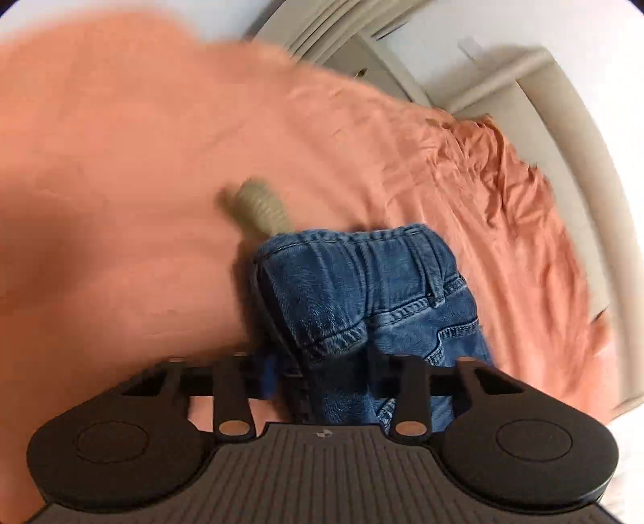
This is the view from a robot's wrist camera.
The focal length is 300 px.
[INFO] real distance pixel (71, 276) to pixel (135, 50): 12.3 cm
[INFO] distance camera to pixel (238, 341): 12.3 cm
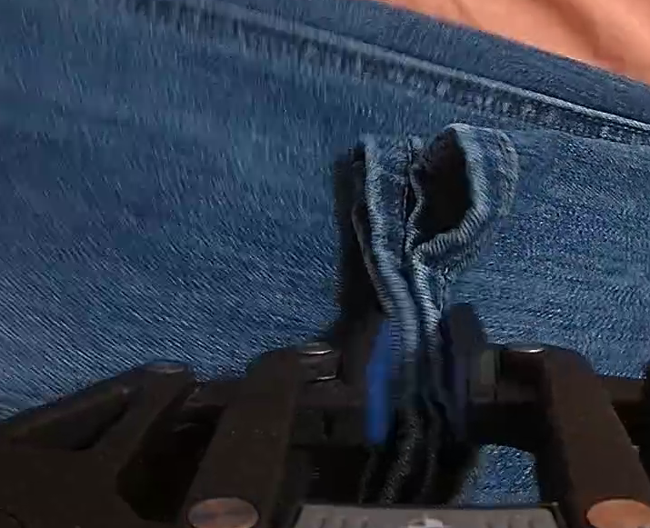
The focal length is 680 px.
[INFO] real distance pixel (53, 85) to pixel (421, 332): 9.6 cm
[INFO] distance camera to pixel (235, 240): 14.2 cm
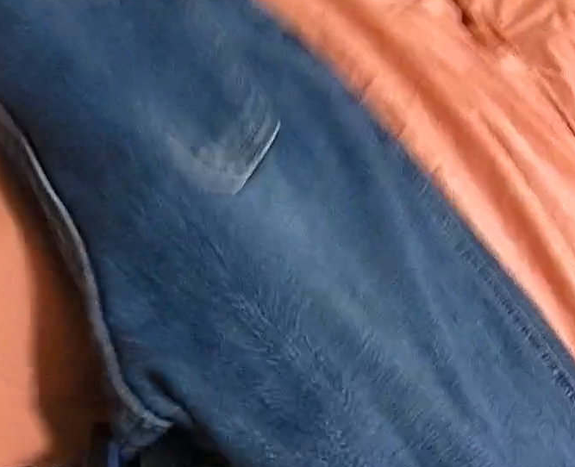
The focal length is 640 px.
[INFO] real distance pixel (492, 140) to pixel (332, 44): 14.9 cm
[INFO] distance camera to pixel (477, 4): 85.8 cm
